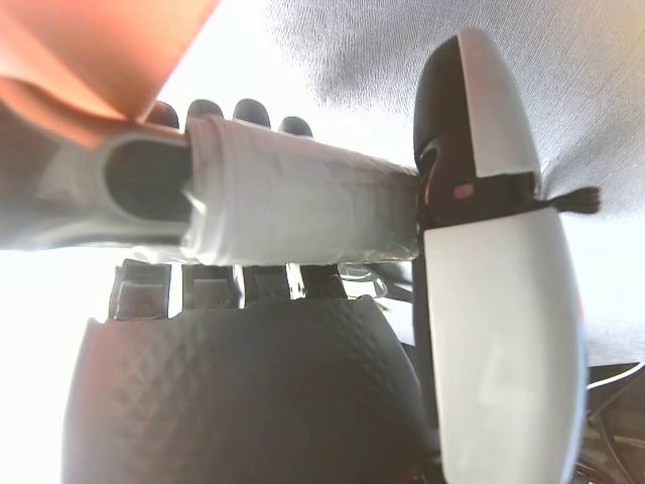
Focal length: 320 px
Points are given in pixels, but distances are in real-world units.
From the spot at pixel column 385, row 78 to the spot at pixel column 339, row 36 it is 27 millimetres.
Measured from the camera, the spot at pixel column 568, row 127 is 135 millimetres away.
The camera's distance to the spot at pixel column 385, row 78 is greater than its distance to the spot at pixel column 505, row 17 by 37 millimetres.
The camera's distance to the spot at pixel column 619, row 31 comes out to 99 millimetres.
